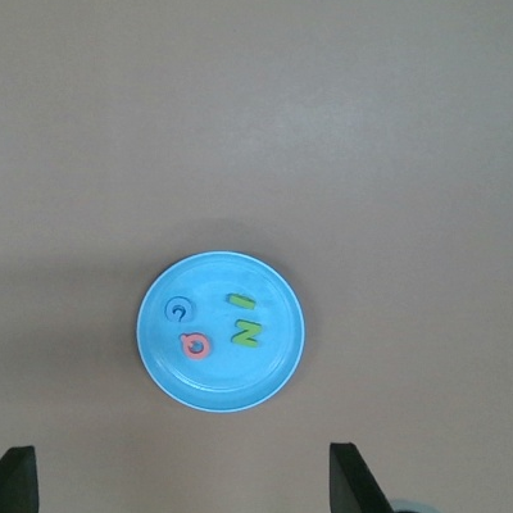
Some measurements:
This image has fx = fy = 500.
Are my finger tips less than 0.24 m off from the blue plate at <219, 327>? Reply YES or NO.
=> NO
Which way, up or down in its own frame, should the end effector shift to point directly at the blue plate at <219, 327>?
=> down
